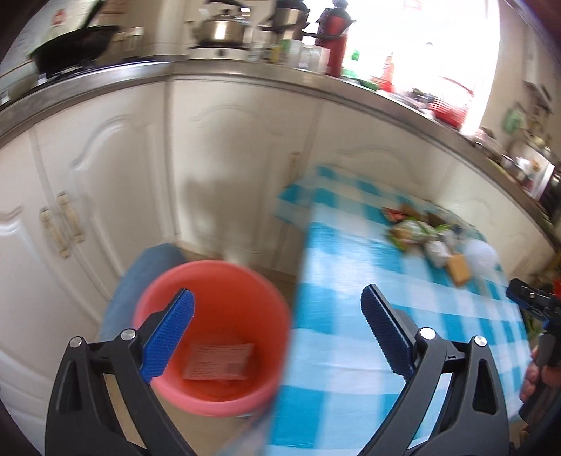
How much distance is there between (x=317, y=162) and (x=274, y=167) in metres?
0.118

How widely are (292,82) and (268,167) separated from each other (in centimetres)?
24.2

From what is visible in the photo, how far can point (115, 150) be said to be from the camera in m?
0.375

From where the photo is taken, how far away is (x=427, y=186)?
1.615ft

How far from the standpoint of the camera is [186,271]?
0.991 ft

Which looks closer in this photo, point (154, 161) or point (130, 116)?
point (130, 116)

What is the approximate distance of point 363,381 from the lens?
15.0 centimetres

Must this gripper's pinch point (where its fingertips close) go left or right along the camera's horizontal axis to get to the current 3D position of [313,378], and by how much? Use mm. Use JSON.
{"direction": "right", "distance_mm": 31}

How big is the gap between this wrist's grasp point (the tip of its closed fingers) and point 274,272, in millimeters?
723

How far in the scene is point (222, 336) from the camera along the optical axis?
407mm

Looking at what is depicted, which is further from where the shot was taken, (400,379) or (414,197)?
(414,197)

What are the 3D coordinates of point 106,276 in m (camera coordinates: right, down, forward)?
(-0.470, 0.130, 0.443)

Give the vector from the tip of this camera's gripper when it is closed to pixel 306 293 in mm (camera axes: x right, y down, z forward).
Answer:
(31, 33, 89)

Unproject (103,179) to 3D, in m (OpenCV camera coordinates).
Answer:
(-0.400, -0.115, 0.367)

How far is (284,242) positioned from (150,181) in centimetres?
48.2

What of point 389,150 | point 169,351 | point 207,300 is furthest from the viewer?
point 389,150

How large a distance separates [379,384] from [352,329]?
0.222ft

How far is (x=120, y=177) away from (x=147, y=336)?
52.6 centimetres

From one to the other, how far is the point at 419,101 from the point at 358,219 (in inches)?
31.03

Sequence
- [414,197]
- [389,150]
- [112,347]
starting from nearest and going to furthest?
1. [112,347]
2. [389,150]
3. [414,197]

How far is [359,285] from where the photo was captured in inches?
9.48

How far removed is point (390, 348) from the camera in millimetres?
71

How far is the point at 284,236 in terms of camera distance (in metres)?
0.715

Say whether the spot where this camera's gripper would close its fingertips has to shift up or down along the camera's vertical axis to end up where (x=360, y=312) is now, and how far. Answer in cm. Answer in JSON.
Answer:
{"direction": "down", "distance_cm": 5.5}

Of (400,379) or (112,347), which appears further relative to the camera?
(400,379)

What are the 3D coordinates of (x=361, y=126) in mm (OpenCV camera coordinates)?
(203, -247, 448)

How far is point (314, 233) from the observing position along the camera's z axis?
0.985ft
